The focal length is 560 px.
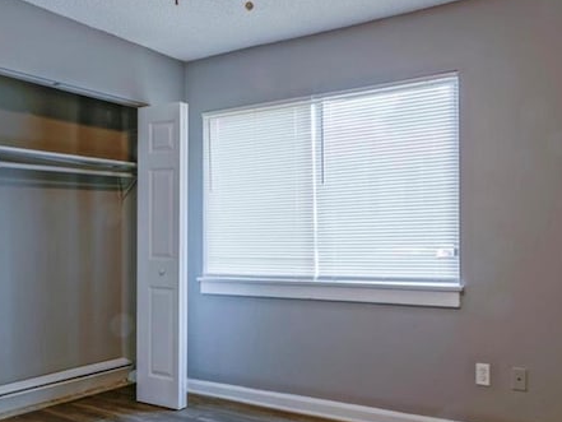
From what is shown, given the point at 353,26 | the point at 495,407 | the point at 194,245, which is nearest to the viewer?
the point at 495,407

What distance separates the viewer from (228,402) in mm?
3946

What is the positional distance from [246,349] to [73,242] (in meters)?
1.54

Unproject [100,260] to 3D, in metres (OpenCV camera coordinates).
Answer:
(-1.43, 0.40, 4.42)

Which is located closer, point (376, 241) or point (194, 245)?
point (376, 241)

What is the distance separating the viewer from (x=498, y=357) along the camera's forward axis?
3073 millimetres

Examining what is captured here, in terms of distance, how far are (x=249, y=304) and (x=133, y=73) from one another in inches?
72.4

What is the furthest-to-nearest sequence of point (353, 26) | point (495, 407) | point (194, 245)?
point (194, 245) → point (353, 26) → point (495, 407)

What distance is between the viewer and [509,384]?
304 cm

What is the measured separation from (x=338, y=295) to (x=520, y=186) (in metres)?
1.29

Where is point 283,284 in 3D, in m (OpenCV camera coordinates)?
(0.02, 0.51, 3.82)

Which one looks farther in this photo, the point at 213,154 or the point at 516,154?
the point at 213,154

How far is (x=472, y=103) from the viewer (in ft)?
10.5

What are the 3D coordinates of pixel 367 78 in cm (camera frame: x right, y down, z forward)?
(55, -84, 356)

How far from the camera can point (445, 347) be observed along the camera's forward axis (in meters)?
3.23

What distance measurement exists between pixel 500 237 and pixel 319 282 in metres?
1.18

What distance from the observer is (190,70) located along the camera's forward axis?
4.43m

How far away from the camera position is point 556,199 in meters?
2.95

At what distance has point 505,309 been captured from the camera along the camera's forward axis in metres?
3.07

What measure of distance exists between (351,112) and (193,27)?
3.85 ft

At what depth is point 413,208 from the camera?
11.1 ft

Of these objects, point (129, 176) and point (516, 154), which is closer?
point (516, 154)

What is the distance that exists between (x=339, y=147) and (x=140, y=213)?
152cm
